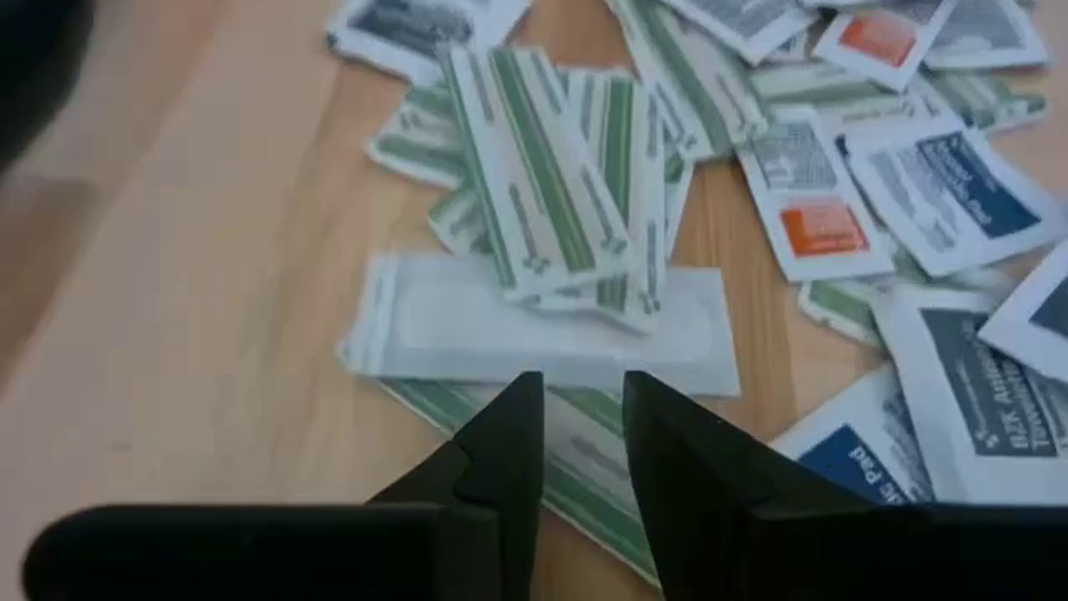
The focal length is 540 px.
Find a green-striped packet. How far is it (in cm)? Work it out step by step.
Position in the image: (554, 222)
Edges: (472, 178), (587, 148)
Size in pixels = √((587 − 472)² + (178 − 148)²) = 119 px
True size ≈ 3.4 cm
Depth = focal length × true size / size in pixels = 540 × 3.4 / 119 = 15.4 cm
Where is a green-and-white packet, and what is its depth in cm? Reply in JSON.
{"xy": [695, 74], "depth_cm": 17.1}
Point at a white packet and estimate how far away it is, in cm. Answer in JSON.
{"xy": [988, 409], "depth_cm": 12.2}
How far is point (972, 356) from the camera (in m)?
0.128
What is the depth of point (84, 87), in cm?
15.5
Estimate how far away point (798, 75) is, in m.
0.176
